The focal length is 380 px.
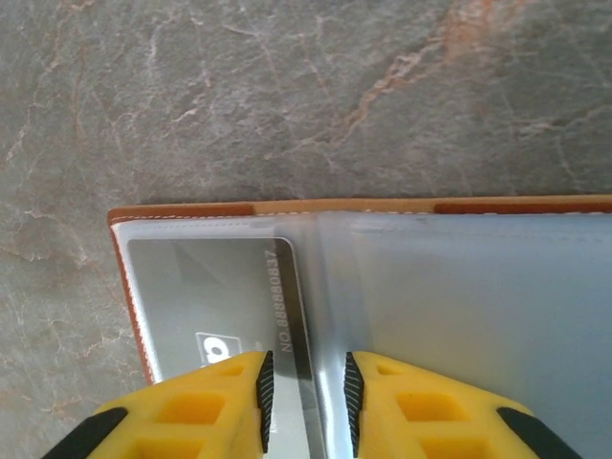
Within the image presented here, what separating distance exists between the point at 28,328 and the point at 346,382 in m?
0.197

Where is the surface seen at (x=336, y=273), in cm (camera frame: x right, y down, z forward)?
(0.6, 1.1, 8.3)

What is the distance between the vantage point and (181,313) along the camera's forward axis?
106 mm

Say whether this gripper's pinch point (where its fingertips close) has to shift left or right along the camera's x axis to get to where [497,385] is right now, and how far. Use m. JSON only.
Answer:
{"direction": "right", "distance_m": 0.038}

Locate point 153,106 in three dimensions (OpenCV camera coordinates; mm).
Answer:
(-44, -34, 105)

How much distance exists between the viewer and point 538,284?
0.219ft

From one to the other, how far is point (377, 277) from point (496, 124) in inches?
1.46

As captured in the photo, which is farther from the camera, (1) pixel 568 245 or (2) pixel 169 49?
(2) pixel 169 49

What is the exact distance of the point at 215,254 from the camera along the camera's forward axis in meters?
0.095

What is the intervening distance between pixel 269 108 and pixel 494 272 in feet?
0.194

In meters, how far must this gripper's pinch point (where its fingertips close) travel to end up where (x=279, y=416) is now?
0.021

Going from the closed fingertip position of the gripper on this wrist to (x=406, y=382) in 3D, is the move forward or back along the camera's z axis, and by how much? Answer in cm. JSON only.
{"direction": "back", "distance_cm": 2.1}

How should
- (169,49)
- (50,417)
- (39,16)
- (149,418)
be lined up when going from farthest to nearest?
1. (50,417)
2. (39,16)
3. (169,49)
4. (149,418)

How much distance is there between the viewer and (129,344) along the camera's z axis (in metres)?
0.151

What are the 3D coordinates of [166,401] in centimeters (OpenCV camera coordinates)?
(-2.6, 3.1, 6.7)

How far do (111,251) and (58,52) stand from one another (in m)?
0.068

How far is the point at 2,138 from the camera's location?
15.3cm

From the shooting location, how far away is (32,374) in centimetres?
21.7

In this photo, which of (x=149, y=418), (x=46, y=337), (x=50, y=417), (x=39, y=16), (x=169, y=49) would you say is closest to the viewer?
(x=149, y=418)

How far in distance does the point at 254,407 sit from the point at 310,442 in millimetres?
40

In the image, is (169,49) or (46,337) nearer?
(169,49)

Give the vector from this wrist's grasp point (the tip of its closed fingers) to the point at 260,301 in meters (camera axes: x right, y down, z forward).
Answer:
(-0.013, -0.016, 0.000)

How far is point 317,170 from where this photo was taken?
0.085 m

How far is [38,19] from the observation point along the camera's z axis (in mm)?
118

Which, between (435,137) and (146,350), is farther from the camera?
(146,350)

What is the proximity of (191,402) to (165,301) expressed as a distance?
0.140ft

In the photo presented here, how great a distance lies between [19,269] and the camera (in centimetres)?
18.2
